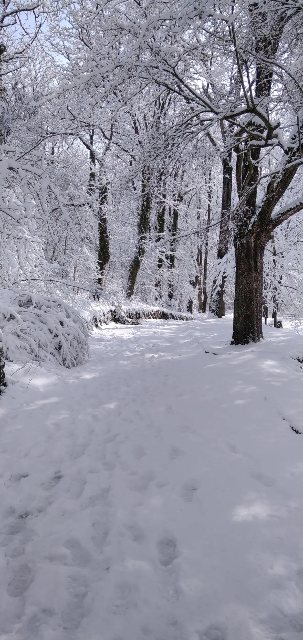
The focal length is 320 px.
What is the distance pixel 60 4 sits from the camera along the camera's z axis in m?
6.34

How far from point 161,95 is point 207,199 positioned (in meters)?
13.8

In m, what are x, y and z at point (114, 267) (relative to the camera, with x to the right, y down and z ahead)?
(-1.99, -2.87, 17.25)

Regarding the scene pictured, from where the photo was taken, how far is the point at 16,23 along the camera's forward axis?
20.9ft

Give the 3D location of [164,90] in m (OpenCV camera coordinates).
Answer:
(0.18, -3.11, 4.30)

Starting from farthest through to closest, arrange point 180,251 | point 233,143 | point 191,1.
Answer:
point 180,251 → point 233,143 → point 191,1

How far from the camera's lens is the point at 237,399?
142 inches

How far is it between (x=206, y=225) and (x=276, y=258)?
3.59 m

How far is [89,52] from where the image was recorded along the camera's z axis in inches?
150

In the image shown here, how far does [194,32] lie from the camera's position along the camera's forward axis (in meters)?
3.04

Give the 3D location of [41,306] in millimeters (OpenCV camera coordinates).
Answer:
(-1867, -228, 5395)

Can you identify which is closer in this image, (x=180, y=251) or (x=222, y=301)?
(x=222, y=301)

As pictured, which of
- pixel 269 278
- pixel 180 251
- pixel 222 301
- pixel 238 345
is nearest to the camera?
pixel 238 345

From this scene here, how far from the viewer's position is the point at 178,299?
24312 millimetres

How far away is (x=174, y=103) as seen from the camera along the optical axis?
18.1ft

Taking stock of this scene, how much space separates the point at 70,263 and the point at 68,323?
5.96 metres

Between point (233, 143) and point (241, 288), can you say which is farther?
point (241, 288)

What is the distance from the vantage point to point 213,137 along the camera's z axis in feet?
24.8

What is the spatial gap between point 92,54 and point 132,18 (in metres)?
0.56

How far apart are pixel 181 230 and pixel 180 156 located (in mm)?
14910

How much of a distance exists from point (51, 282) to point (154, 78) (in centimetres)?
321

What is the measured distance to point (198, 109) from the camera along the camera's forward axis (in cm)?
433

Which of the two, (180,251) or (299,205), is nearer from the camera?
(299,205)
